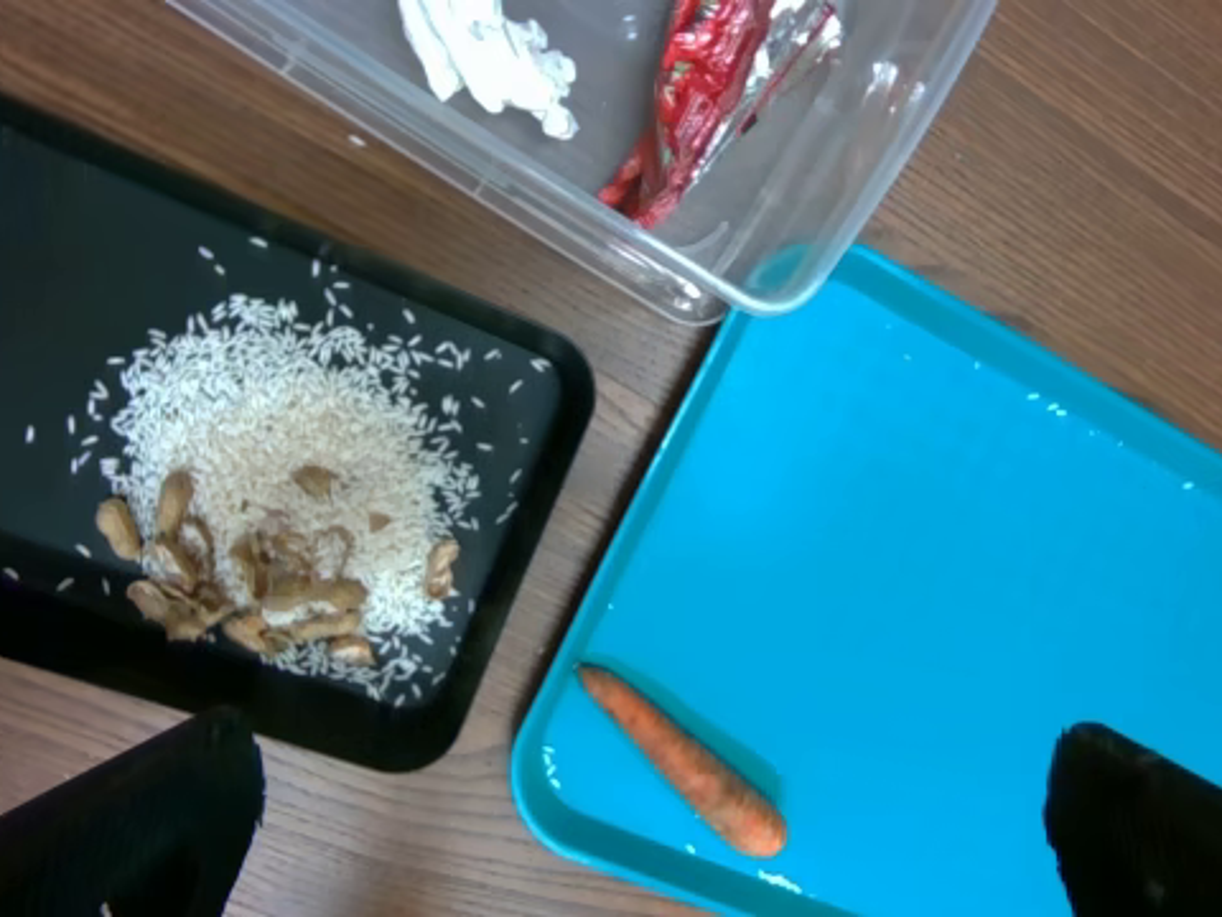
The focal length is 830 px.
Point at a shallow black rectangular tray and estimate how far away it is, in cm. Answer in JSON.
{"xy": [1, 207], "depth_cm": 31.1}
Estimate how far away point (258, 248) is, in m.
0.330
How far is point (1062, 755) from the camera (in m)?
0.094
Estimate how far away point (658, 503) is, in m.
0.372
